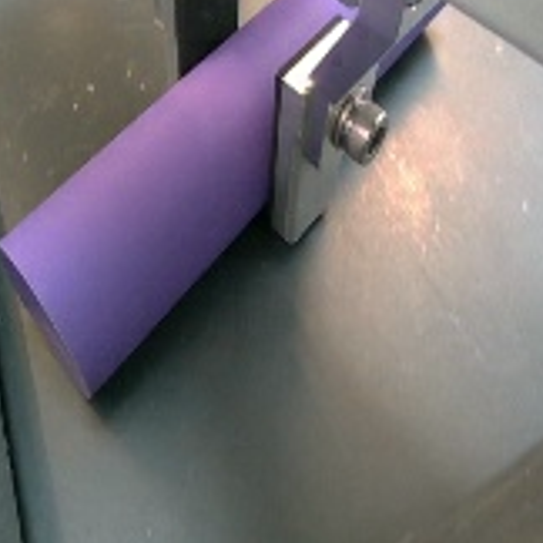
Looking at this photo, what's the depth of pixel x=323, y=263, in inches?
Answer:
5.6
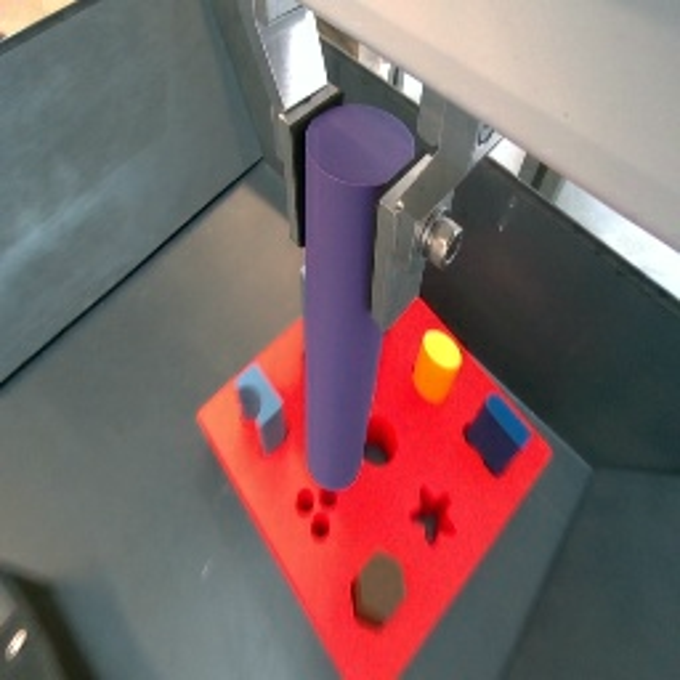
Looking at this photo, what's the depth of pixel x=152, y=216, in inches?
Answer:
19.8
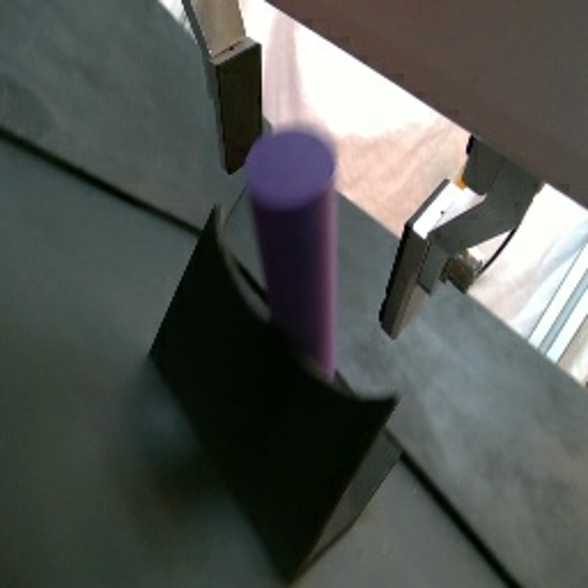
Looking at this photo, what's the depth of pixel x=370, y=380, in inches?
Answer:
15.0
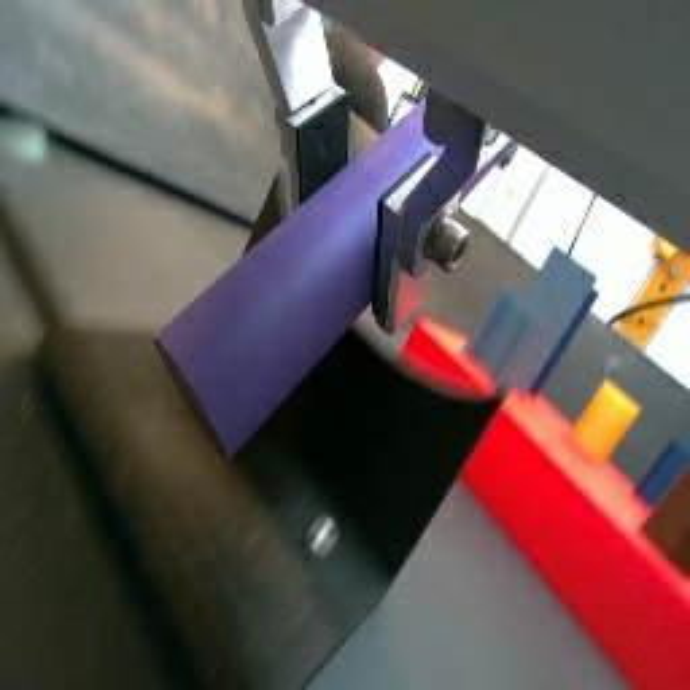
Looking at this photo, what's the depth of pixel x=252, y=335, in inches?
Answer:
4.2
